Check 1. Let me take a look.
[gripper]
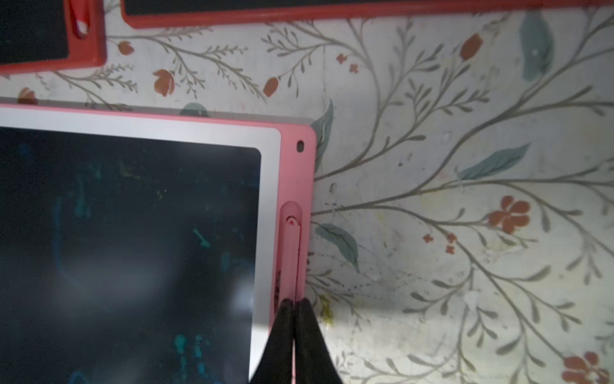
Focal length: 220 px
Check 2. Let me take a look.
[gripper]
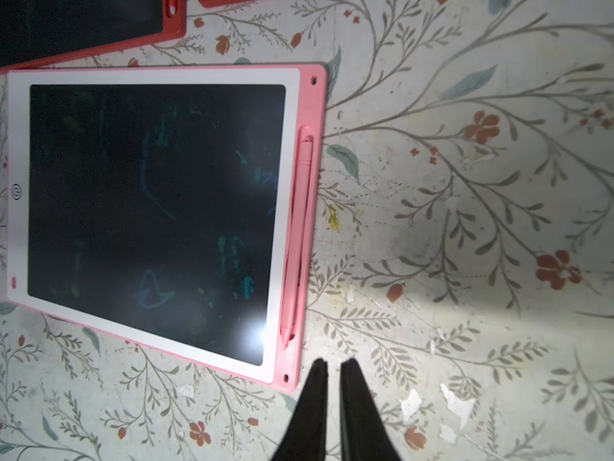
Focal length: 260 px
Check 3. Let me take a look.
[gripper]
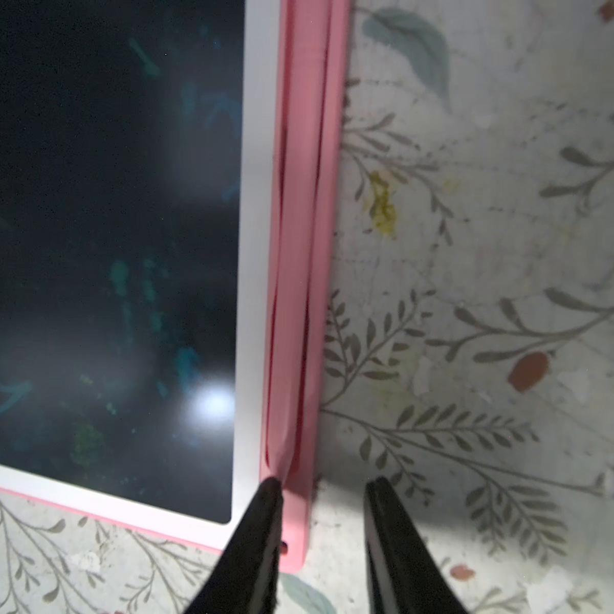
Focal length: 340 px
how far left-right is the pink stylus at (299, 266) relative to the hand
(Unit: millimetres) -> Looks like 9 mm left.
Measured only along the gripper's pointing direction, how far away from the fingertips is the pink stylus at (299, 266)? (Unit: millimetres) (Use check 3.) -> Around 22 mm forward.
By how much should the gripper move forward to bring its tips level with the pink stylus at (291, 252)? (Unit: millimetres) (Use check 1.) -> Approx. 14 mm.
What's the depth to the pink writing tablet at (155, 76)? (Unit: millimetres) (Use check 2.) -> That's 179 mm.
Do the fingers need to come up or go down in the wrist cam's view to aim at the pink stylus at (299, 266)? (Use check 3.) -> Camera frame says up.
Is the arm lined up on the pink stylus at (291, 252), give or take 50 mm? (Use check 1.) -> yes
